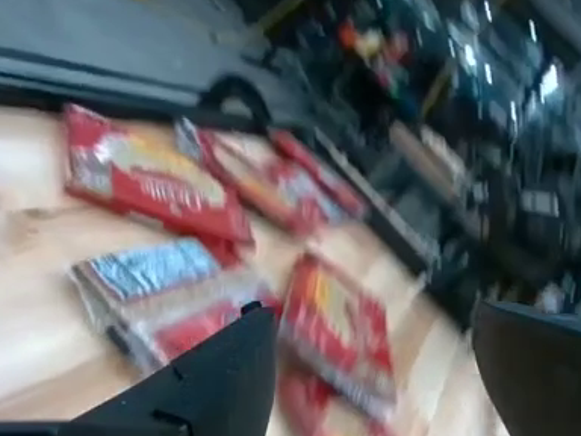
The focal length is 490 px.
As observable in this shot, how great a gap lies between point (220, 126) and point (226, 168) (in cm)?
15.4

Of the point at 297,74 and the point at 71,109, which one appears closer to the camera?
the point at 71,109

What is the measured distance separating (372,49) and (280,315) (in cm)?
343.8

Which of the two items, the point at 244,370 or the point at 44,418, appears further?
the point at 44,418

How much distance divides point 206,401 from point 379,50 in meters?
3.717

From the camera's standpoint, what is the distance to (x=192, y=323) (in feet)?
1.106

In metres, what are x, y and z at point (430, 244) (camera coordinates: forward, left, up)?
(0.831, -0.243, -0.046)

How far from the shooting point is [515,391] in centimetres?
8.1

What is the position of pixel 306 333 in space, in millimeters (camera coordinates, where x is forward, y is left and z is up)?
(373, -13, -89)

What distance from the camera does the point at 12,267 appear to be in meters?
0.280

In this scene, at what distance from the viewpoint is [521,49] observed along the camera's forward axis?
10.700 feet

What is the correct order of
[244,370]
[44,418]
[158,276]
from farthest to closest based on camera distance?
1. [158,276]
2. [44,418]
3. [244,370]

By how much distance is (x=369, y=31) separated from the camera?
3.548 meters

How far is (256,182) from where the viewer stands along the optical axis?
0.555 meters

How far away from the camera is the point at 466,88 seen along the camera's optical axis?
3276mm

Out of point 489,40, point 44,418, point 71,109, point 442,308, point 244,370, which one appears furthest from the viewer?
point 489,40

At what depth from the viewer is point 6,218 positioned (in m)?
0.303

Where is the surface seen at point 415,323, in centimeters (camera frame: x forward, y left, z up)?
(63.9, -16.7, -14.1)

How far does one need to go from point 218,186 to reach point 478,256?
435 mm

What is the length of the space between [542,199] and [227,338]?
0.590 meters

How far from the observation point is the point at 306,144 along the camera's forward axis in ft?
2.806

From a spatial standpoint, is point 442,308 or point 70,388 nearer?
point 70,388

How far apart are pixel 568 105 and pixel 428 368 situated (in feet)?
10.485
